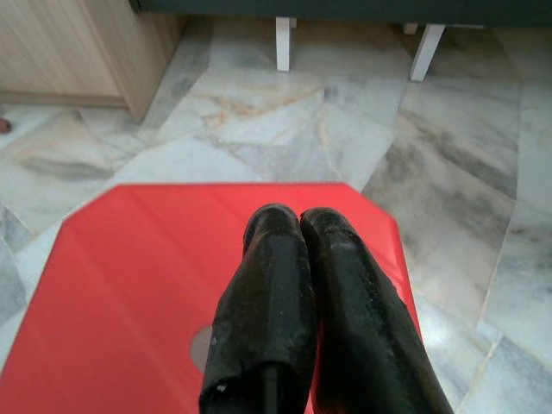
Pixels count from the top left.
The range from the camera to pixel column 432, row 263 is 27.7 in.
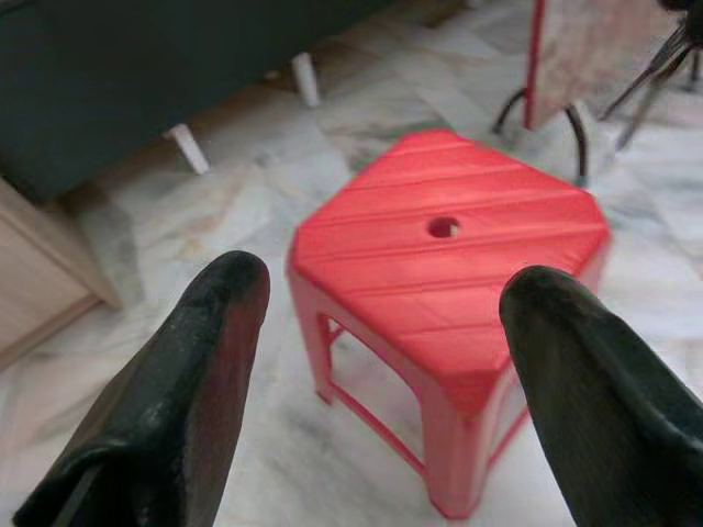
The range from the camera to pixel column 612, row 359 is 2.6 in.
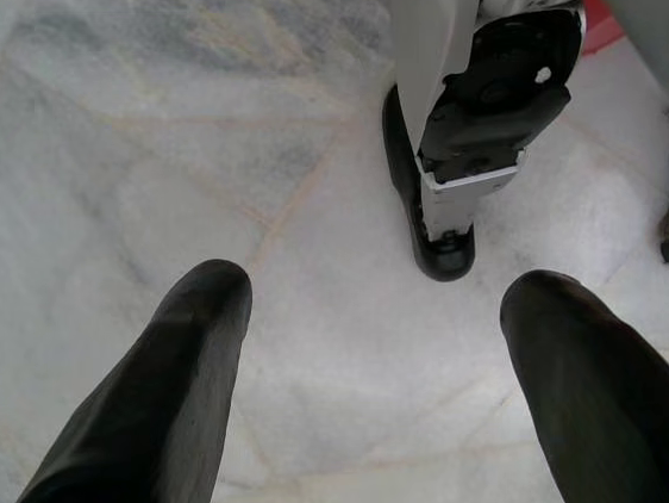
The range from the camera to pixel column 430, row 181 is 11.7 in.
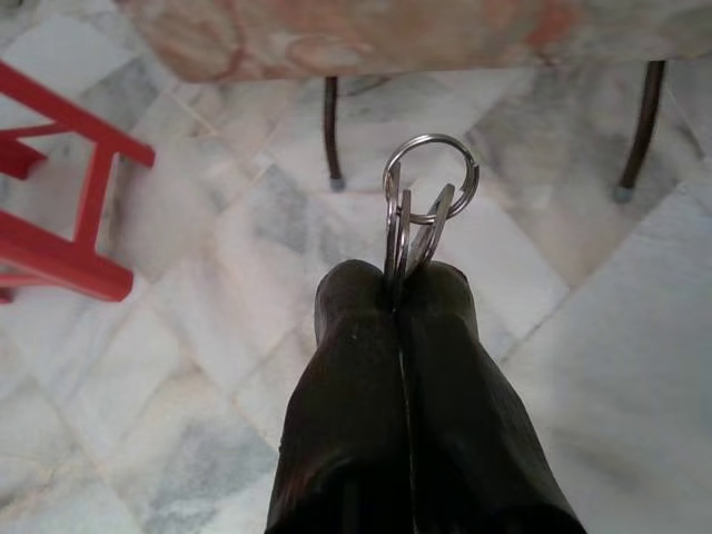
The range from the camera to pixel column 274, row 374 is 30.0 in.
